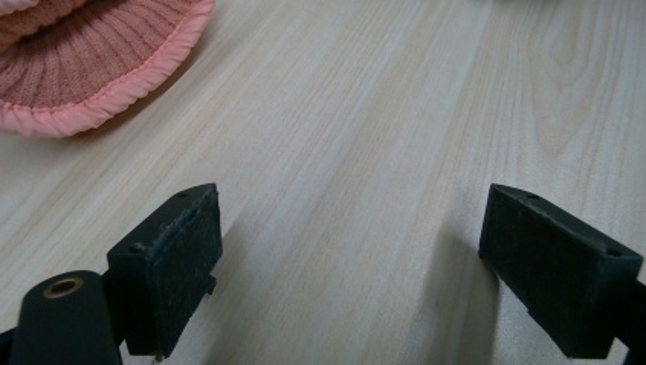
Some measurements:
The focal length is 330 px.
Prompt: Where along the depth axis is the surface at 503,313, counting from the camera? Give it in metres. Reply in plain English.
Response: From the viewpoint of this photo, the surface at 503,313 is 0.095 m away.

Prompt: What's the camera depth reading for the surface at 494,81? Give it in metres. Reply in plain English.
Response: From the lens, the surface at 494,81 is about 0.137 m away.

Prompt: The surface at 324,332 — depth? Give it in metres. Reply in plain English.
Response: The surface at 324,332 is at a depth of 0.093 m.

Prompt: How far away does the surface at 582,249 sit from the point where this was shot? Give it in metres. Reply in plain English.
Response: The z-distance from the camera to the surface at 582,249 is 0.062 m.

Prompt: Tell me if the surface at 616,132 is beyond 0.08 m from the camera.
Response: Yes

